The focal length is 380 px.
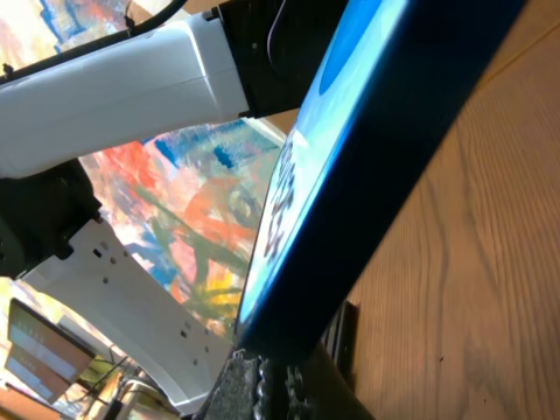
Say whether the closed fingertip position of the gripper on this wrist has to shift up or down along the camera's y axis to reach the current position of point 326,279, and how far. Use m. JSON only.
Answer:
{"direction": "up", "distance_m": 0.024}

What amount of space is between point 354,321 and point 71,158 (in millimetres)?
431

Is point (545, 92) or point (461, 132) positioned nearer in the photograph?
point (545, 92)

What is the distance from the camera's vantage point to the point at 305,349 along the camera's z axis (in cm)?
6.3

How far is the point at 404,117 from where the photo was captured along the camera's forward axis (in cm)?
4.8

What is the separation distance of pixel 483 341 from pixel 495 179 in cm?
22.2

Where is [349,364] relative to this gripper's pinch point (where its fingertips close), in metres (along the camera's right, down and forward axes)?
(0.093, 0.166, 0.398)

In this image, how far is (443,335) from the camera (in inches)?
15.61

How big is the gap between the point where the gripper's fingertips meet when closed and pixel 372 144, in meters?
0.064

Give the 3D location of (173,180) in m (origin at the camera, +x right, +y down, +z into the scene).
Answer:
(-0.289, -0.081, 1.015)

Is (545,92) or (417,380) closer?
(417,380)

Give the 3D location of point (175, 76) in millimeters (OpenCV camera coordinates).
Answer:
(-55, -71, 198)

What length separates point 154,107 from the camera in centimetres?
20.9

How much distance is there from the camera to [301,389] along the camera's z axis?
64 mm

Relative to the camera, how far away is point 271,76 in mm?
184

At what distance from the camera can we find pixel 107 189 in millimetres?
1105

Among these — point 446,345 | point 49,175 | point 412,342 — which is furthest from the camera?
point 412,342

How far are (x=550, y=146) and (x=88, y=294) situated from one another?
1.658 ft

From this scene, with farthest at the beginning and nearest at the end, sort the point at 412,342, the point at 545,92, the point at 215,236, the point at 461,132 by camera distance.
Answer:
the point at 215,236 > the point at 461,132 > the point at 545,92 > the point at 412,342

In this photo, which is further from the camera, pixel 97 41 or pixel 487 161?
pixel 487 161

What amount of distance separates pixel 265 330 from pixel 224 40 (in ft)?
0.526

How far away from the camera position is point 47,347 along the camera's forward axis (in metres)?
1.737

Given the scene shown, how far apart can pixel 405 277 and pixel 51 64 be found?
1.494 ft

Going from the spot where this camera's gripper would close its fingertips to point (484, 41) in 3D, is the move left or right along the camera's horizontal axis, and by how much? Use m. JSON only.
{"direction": "right", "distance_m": 0.027}

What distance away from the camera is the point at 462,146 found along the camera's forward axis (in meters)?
0.598

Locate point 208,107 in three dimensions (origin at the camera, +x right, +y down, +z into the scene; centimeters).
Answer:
(-3.9, -5.5, 20.3)

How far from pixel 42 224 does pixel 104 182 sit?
89.5 cm
